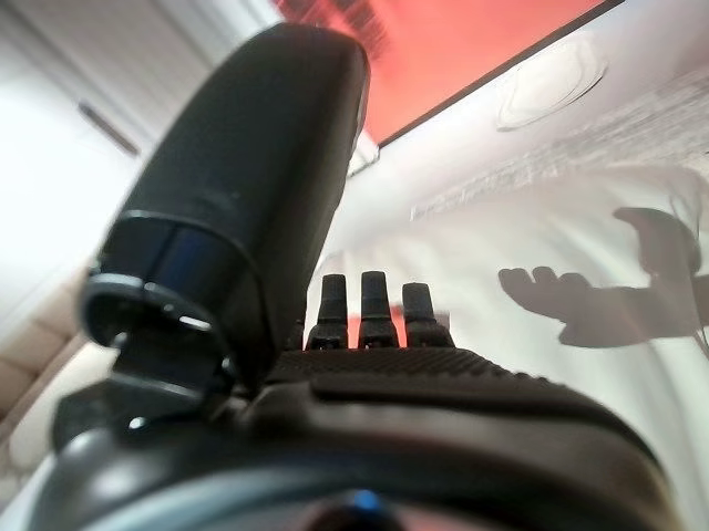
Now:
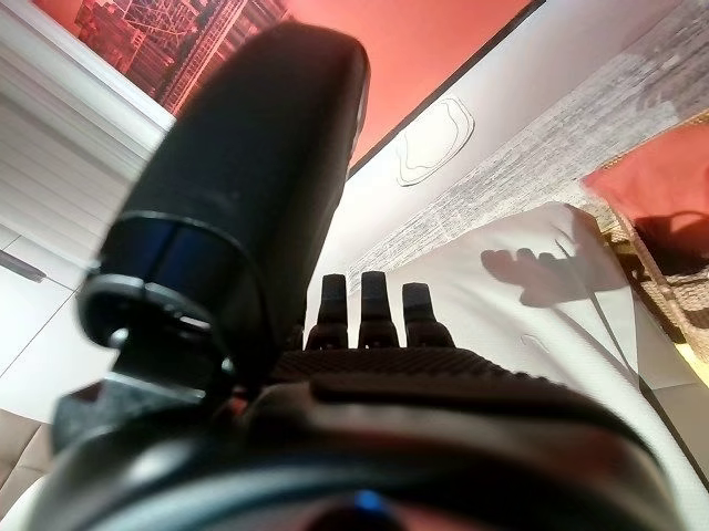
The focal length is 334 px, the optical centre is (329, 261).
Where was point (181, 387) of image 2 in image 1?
on the gripper
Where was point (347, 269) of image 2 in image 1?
[412, 209]
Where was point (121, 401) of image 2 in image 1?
on the gripper
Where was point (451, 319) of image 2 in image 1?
[529, 247]
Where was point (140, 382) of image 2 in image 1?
on the gripper
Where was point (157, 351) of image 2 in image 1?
on the gripper
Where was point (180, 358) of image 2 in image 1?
on the gripper
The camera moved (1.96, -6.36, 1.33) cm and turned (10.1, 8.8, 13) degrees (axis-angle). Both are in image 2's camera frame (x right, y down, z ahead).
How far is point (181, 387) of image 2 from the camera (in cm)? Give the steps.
In image 1: it moves with the camera, so can't triangulate
Depth ≈ 5.1 cm
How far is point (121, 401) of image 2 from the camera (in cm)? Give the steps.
In image 1: it moves with the camera, so can't triangulate
Depth ≈ 5.1 cm
